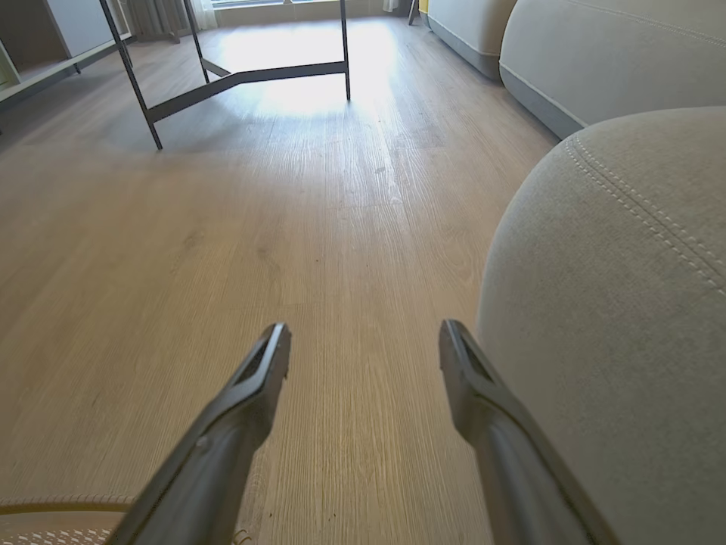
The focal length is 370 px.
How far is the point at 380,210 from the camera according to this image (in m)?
0.807

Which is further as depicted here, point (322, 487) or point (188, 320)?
point (188, 320)

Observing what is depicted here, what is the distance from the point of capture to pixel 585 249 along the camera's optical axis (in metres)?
0.223

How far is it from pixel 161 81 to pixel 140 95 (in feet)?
2.646

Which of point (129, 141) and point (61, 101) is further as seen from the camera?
point (61, 101)

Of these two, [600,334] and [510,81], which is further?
[510,81]

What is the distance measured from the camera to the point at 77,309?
64.8 centimetres

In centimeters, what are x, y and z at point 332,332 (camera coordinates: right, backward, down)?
(-4.7, -56.9, 9.1)

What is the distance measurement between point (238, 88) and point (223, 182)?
0.821 m

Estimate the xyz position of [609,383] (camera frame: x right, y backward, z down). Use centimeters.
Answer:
(13.2, -19.9, 6.0)

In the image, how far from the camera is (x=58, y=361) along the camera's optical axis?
0.567 metres

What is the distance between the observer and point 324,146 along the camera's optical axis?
106.5cm

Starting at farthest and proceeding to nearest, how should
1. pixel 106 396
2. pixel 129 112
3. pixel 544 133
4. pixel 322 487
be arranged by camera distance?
pixel 129 112 → pixel 544 133 → pixel 106 396 → pixel 322 487

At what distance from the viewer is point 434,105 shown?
1.244 metres

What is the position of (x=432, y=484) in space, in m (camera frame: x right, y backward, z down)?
(0.075, -0.402, 0.229)

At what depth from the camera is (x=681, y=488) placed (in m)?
0.155

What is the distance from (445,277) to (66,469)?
590mm

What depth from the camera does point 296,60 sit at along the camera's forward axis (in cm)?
178.8

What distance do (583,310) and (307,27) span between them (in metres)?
2.831

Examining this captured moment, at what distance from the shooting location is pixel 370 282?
645mm

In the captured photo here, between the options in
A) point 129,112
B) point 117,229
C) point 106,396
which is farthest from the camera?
point 129,112

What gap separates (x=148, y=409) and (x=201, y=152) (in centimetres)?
83.4

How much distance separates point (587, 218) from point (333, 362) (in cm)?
38.5
